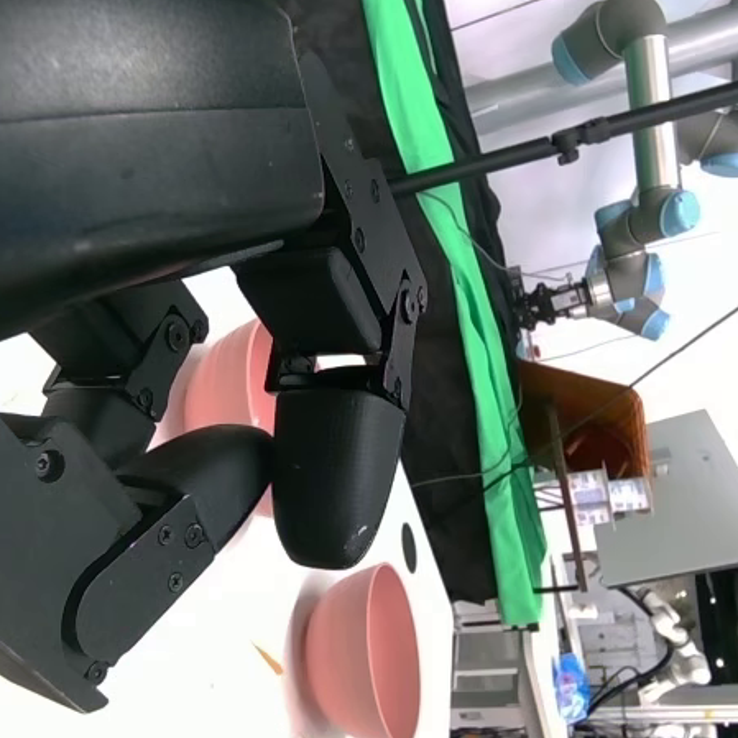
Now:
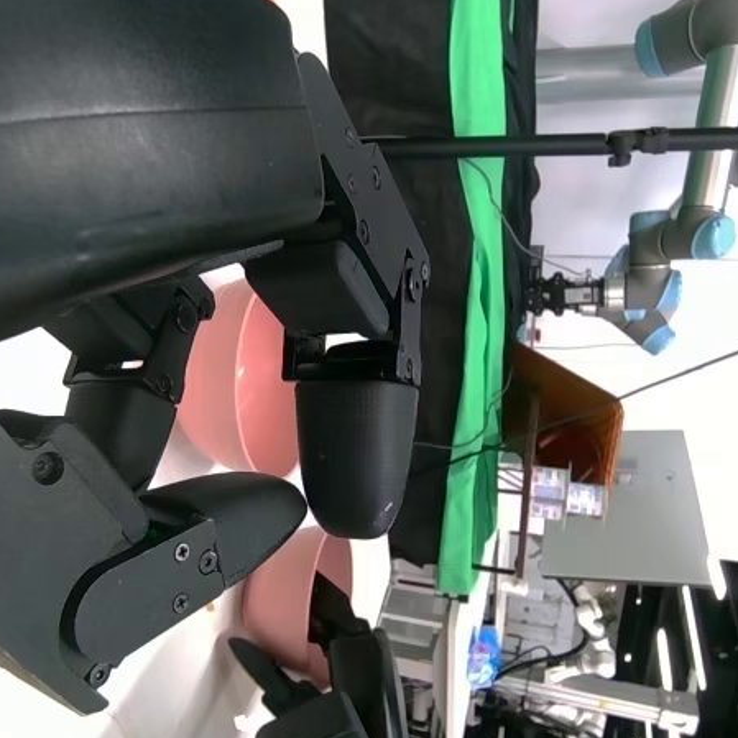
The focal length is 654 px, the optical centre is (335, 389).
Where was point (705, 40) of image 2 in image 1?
[617, 39]
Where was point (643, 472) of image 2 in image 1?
[678, 459]
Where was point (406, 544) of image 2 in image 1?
[462, 584]
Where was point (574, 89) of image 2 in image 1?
[508, 115]
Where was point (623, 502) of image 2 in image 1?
[667, 491]
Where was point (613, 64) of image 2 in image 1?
[539, 84]
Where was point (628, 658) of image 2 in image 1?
[720, 663]
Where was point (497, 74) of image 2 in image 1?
[432, 111]
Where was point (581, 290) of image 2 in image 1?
[566, 294]
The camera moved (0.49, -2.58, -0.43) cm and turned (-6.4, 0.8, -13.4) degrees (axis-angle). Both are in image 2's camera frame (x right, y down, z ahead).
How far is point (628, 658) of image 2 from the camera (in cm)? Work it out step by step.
Same point in image 1: (720, 663)
Lens distortion: small
Corrected for the turn = (720, 663) rotated by (6.4, -0.8, 13.4) degrees = (629, 655)
Disparity in y = 655 - 658 = -3 px, too small to triangulate
Depth: about 441.4 cm
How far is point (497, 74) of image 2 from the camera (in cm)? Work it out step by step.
Same point in image 1: (432, 111)
Lens distortion: small
Corrected for the turn = (432, 111) rotated by (6.4, -0.8, 13.4) degrees = (501, 53)
Disparity in y = 53 - 74 = -21 px
Pixels from centre = 53 - 389 = -336 px
Depth = (focal length * move down - pixels from centre * move ahead) / disparity = (654 * (-2.58) - (-336) * (-0.43)) / (-21) = (-1687.32 - 144.48) / (-21) = -1831.8 / (-21) = 87.2 cm
